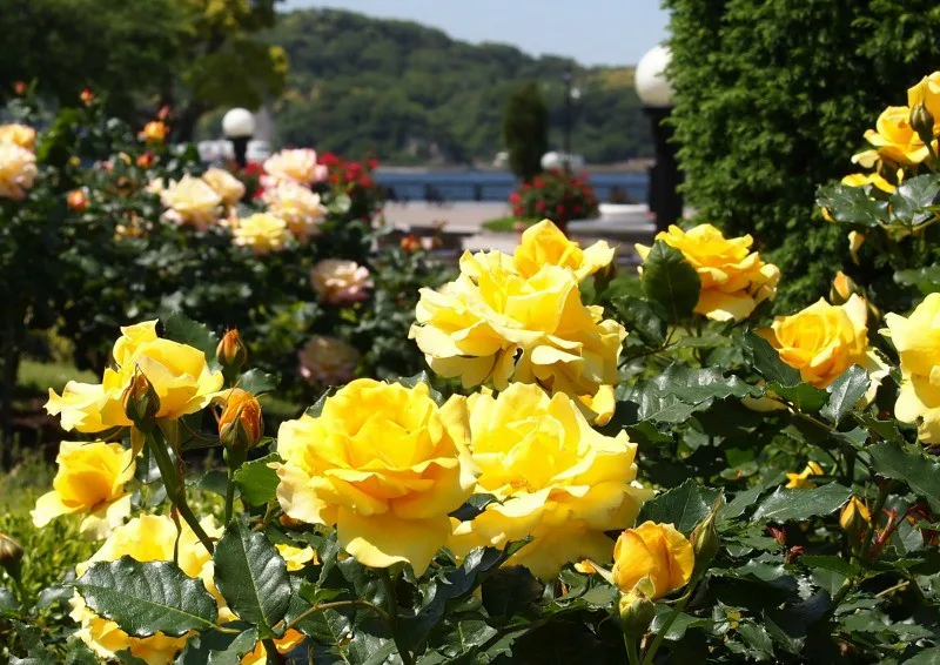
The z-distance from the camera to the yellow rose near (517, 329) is 98.9 cm.
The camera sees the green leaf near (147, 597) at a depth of 97.4 cm.
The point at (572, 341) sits 99.4 cm from the camera.
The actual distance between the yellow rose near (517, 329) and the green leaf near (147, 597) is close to 24.6 cm.
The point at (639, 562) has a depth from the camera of 95.0 cm.
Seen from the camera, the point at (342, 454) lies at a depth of 94.0 cm.
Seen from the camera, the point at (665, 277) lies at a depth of 106.4 cm.
